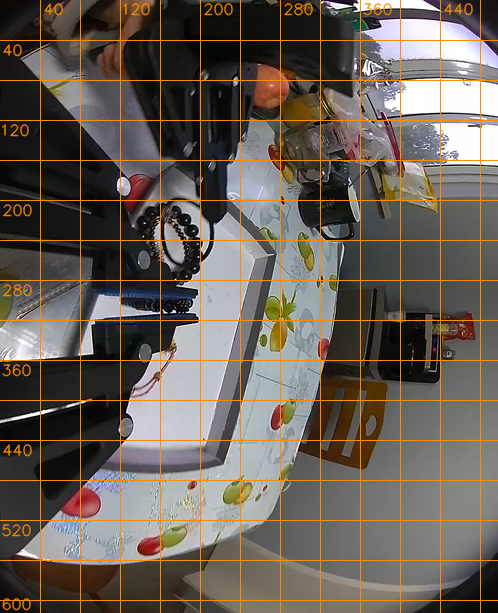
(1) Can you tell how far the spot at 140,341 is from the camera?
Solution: 3.1 in
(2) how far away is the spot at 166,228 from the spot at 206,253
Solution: 2.4 in
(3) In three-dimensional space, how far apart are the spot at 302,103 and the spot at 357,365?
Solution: 39.4 in
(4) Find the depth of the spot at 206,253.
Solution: 10.9 in
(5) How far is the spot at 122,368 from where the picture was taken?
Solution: 2.7 in
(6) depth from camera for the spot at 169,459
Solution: 8.1 in
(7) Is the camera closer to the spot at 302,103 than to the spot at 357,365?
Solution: Yes
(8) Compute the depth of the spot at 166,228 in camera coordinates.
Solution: 9.1 in
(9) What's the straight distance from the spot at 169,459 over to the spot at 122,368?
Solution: 8.1 in
